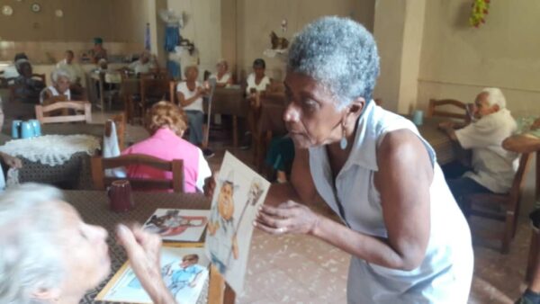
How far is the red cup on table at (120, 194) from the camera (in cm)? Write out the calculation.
Edge pixels: (121, 179), (121, 212)
Actual size ~ 12.4 cm
Size in pixels = 212 - 179 = 33 px
Focal length ~ 440 px
Distance = focal length * actual size / size in pixels = 440 * 12.4 / 33 = 165.3 cm
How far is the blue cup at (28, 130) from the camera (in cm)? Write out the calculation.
Edge pixels: (27, 120), (27, 138)
Actual size ~ 11.6 cm
Size in pixels = 138 - 120 = 18 px
Distance = focal length * actual size / size in pixels = 440 * 11.6 / 18 = 283.6 cm
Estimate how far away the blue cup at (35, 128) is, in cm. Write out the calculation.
Edge pixels: (33, 119), (39, 136)
Actual size ~ 12.2 cm
Size in pixels = sqrt((39 - 33)**2 + (136 - 119)**2) = 18 px
Distance = focal length * actual size / size in pixels = 440 * 12.2 / 18 = 298.2 cm
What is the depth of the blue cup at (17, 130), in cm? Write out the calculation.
Edge pixels: (16, 119), (15, 138)
Actual size ~ 12.7 cm
Size in pixels = sqrt((16 - 15)**2 + (138 - 119)**2) = 19 px
Distance = focal length * actual size / size in pixels = 440 * 12.7 / 19 = 294.1 cm
